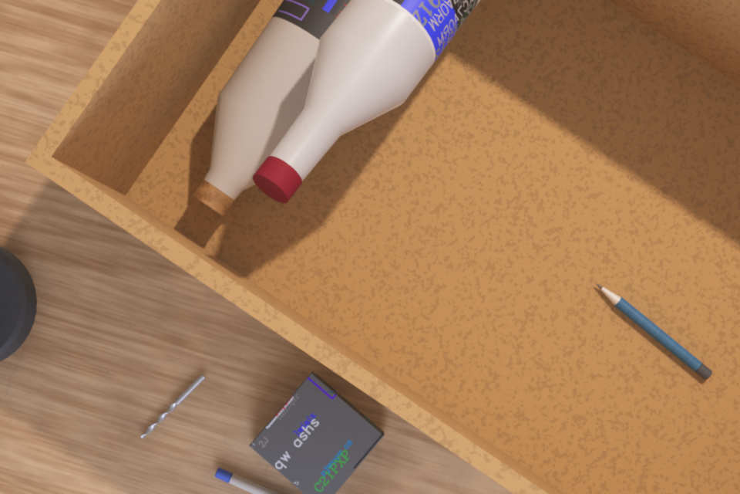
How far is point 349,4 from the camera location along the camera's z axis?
30.39 inches

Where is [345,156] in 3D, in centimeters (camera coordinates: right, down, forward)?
(-2.1, -7.8, 92.5)

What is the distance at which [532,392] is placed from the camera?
91.1 centimetres

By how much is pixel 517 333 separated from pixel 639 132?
0.667ft

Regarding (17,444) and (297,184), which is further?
(17,444)

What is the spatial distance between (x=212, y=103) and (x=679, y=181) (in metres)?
0.408

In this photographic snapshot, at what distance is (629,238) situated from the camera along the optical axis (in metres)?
0.920

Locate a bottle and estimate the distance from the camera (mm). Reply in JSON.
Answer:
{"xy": [360, 79], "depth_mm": 744}

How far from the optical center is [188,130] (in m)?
0.926

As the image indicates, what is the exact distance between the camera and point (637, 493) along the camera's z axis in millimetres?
905

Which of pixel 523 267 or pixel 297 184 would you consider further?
pixel 523 267

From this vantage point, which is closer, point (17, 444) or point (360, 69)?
point (360, 69)

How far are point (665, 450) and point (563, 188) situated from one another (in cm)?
23.7

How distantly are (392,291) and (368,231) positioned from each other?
0.055 m

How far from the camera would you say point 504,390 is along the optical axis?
2.989 ft

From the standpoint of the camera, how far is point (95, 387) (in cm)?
91.3

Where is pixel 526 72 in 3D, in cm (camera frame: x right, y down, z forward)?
(13.6, -15.1, 93.0)

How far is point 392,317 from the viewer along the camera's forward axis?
915 mm
